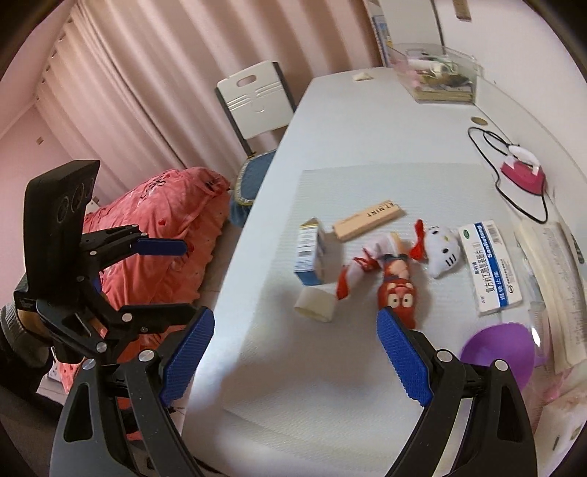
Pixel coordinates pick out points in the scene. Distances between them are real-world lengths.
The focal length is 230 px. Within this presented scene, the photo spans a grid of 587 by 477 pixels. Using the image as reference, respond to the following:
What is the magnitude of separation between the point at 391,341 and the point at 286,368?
169 mm

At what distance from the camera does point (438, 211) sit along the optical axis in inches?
10.49

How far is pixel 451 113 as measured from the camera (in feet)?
1.274

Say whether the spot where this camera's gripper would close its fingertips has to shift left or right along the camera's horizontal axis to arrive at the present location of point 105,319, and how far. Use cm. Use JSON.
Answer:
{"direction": "left", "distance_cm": 11.5}

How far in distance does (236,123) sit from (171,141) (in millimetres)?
676

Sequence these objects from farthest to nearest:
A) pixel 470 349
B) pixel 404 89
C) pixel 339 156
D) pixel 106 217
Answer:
pixel 106 217 > pixel 404 89 > pixel 339 156 > pixel 470 349

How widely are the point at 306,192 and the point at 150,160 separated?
1904mm

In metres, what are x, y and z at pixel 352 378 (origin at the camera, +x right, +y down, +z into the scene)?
(0.060, 0.132, 0.198)

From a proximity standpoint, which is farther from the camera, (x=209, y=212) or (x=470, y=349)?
(x=209, y=212)

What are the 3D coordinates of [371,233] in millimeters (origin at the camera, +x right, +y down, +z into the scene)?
(104, -21, 288)

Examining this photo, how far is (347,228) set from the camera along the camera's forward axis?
0.292m

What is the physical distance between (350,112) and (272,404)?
0.656 m

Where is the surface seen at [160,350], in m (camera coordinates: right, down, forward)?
(-0.056, 0.043, 0.077)

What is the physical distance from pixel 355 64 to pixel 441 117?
0.788 meters

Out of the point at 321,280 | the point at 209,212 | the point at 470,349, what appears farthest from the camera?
the point at 209,212

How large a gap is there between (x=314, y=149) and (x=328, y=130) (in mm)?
89

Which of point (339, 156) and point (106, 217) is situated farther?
point (106, 217)

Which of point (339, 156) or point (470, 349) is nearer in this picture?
point (470, 349)

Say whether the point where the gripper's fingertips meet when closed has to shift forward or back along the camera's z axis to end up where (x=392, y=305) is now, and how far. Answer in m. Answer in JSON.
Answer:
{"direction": "forward", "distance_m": 0.065}

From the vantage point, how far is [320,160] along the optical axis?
0.427 metres

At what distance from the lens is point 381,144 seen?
1.294 ft

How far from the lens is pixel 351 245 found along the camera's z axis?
29.1cm

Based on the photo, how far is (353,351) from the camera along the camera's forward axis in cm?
21.4

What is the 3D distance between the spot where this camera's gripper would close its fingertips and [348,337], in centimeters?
12.7

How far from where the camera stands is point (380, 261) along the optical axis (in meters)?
0.244

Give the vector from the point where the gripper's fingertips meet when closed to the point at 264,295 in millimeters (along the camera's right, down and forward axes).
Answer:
(-38, 25, 167)

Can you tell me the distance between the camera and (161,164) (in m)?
1.632
